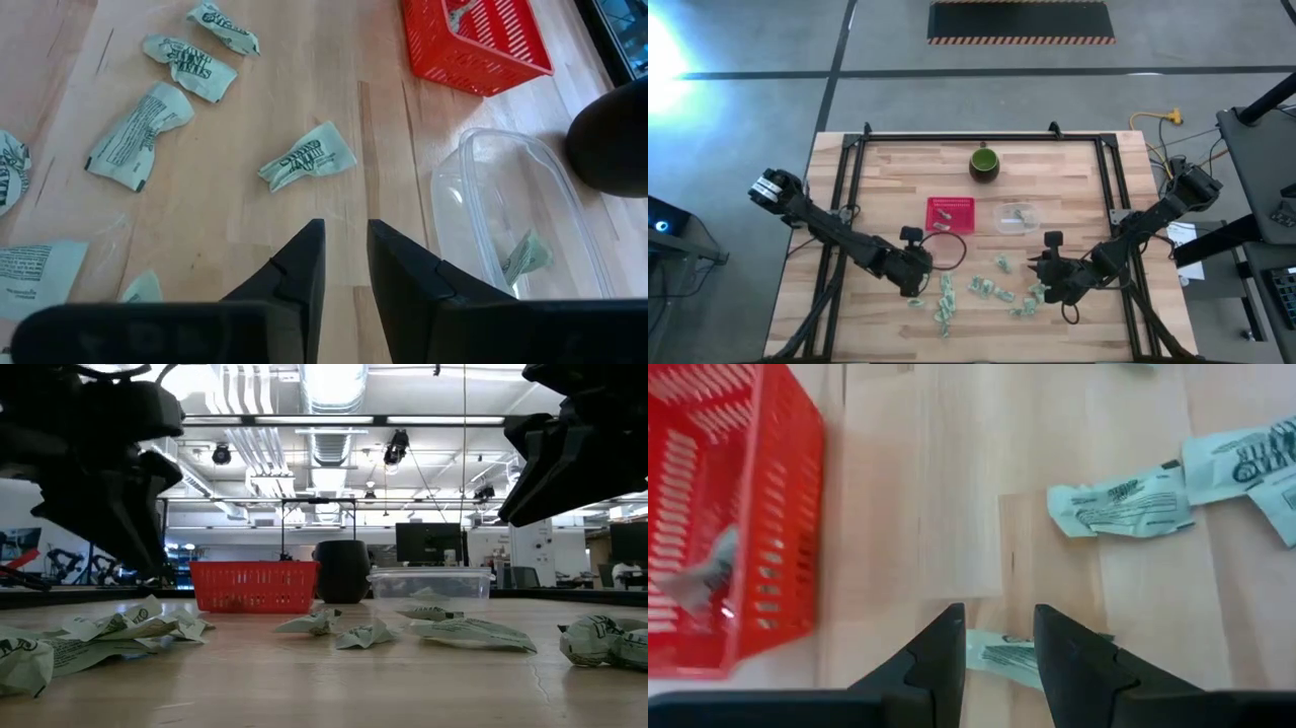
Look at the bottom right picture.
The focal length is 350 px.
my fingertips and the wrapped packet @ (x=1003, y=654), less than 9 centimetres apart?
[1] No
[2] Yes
[2]
